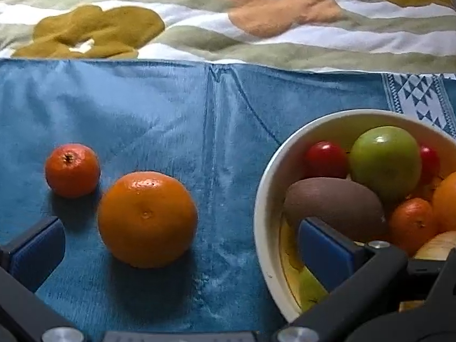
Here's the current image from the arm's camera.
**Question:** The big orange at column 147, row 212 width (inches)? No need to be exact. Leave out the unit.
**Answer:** 2

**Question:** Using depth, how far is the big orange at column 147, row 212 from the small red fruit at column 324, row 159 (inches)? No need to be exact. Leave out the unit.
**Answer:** 5

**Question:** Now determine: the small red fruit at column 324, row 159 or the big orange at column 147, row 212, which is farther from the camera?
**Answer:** small red fruit

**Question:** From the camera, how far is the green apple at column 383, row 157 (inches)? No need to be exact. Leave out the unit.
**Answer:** 9

